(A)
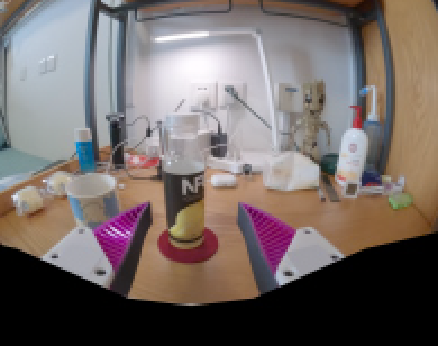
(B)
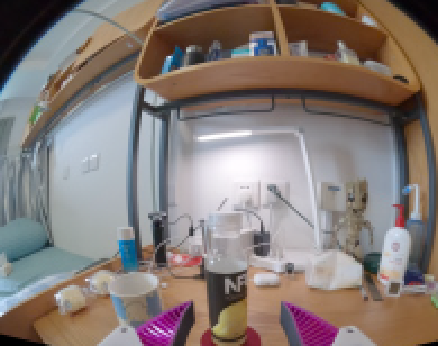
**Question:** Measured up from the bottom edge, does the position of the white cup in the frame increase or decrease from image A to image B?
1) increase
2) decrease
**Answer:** 2

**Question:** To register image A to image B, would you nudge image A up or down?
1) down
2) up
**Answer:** 1

